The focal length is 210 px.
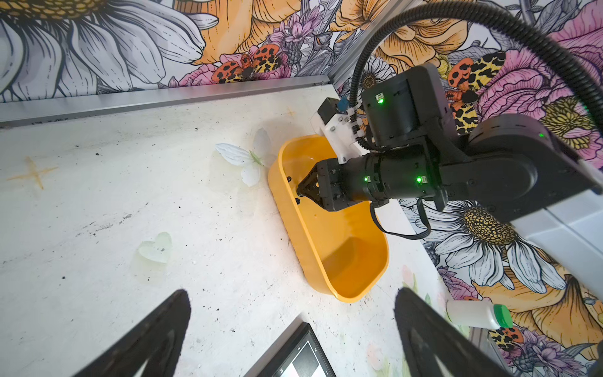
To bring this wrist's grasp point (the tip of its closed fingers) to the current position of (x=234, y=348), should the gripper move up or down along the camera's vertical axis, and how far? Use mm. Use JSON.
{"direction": "down", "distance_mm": 139}

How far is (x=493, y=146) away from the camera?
162 millimetres

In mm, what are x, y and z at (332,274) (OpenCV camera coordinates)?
(66, 152, 369)

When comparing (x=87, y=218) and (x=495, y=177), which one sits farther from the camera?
(x=87, y=218)

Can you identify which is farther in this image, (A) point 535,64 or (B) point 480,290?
(B) point 480,290

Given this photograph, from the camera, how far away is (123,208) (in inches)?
9.72

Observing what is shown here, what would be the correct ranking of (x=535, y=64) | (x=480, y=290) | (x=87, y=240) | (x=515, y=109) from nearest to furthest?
(x=87, y=240) → (x=535, y=64) → (x=515, y=109) → (x=480, y=290)

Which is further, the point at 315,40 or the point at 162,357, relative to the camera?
the point at 315,40

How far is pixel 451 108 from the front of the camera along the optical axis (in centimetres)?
48.4

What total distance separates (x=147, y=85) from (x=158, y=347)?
1.188 feet

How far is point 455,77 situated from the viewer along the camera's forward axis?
0.461 m

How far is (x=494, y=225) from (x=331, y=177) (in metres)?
0.494

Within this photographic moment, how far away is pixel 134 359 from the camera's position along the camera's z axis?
2.40 inches

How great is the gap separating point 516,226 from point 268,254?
27.5 centimetres

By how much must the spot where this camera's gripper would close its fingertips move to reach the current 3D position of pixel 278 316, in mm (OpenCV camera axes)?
(-22, 126, 204)

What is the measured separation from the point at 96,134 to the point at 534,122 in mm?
442

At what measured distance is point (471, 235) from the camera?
0.541 meters

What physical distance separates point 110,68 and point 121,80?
0.081ft

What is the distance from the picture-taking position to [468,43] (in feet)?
1.417

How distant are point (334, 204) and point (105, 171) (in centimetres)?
27.7

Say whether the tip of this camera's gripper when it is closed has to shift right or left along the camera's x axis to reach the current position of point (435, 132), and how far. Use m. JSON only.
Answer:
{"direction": "right", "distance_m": 0.126}

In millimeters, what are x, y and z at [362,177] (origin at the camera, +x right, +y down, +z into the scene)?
(84, -5, 260)

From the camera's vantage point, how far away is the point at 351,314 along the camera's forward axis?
0.364 m

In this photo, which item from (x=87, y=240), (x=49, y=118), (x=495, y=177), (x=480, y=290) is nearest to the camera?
(x=495, y=177)

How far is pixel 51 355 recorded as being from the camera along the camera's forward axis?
0.185 metres

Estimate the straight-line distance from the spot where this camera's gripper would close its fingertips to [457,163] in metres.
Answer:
0.171

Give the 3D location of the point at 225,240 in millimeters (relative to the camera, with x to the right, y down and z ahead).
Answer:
(-95, 76, 296)
